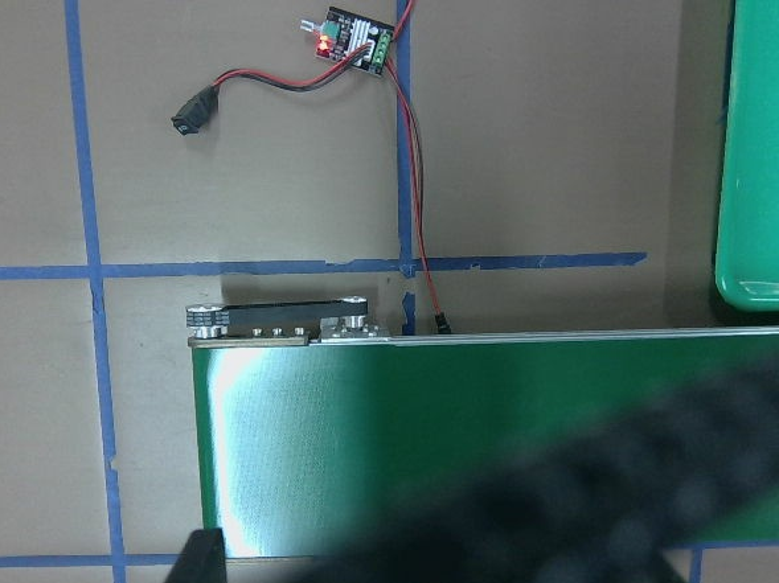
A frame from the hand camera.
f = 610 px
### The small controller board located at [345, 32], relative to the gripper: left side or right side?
left

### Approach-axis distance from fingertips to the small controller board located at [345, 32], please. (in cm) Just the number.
31.0

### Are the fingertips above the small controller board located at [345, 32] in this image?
no

